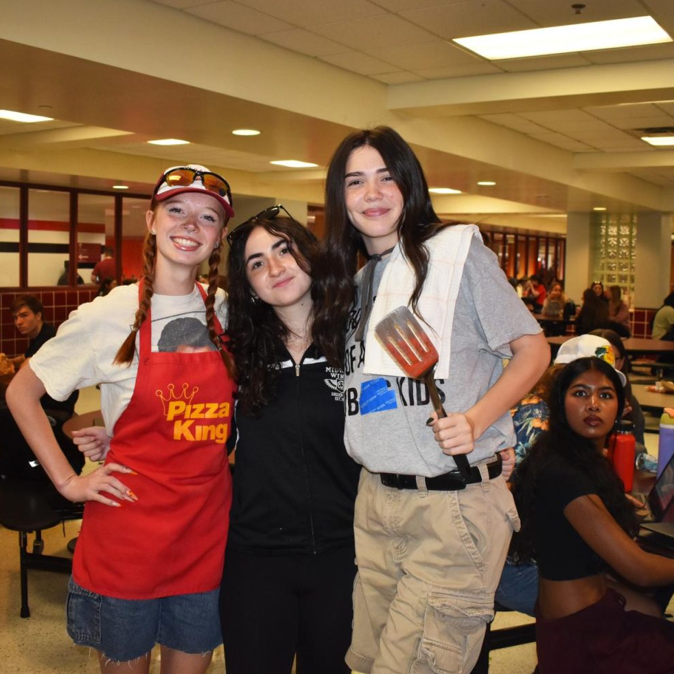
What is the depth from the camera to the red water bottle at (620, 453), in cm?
302.9
